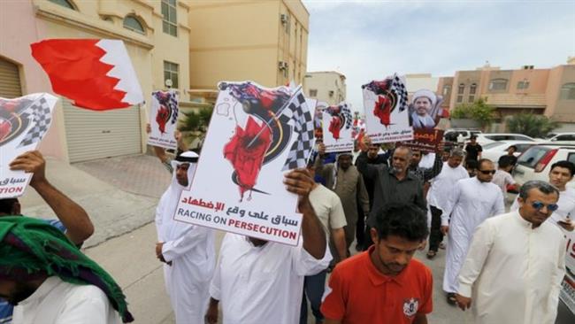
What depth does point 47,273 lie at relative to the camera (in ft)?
3.47

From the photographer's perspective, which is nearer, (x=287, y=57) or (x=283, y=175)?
(x=283, y=175)

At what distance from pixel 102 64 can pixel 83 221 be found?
184 centimetres

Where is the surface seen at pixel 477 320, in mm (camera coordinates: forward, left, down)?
(2420, -1613, 1342)

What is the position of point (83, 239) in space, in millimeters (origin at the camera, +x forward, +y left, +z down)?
(1636, 1172, 445)

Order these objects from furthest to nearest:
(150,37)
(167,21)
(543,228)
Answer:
(167,21)
(150,37)
(543,228)

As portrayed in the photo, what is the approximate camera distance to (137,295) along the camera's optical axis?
3.47 metres

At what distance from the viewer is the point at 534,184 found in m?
2.24

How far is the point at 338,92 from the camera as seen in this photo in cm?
5231

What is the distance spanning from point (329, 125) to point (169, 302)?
127 inches

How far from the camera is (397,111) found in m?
3.55

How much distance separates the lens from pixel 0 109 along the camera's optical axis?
201 centimetres

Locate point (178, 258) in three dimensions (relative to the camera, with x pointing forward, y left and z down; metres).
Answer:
(2.54, 0.97, 0.86)

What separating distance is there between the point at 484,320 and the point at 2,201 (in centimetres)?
356

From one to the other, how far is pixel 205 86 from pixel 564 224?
926 inches

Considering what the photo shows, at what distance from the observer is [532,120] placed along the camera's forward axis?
25.0 meters

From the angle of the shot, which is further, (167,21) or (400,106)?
(167,21)

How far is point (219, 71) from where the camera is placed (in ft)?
75.6

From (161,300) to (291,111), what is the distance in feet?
10.1

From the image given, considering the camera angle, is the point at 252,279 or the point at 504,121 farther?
the point at 504,121

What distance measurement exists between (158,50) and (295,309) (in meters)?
15.8

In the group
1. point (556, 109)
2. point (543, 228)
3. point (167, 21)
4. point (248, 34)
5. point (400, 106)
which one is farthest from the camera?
point (556, 109)

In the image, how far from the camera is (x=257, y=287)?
1.78m
